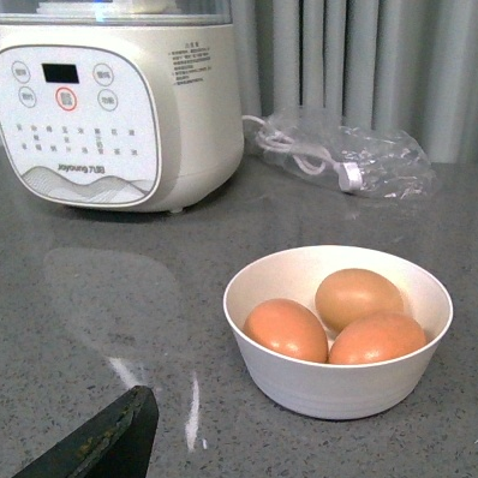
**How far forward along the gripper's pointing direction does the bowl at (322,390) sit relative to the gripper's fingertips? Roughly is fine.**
About 89 millimetres, forward only.

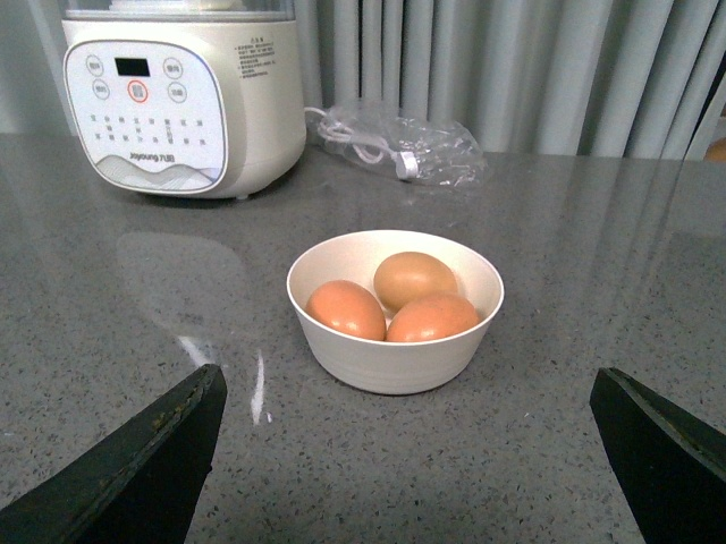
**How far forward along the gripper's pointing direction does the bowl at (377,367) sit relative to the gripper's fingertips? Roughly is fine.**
About 90 millimetres, forward only.

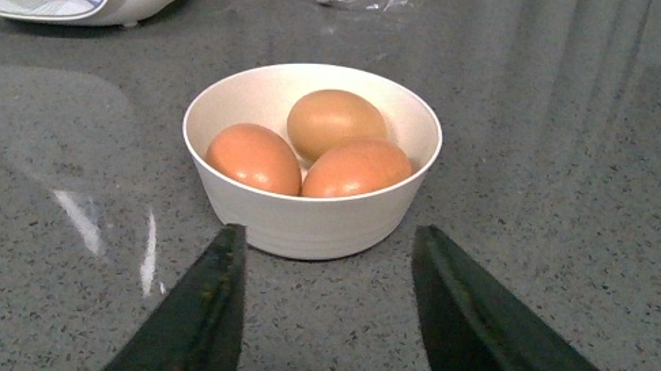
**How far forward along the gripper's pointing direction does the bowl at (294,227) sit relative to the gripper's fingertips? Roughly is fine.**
About 90 millimetres, forward only.

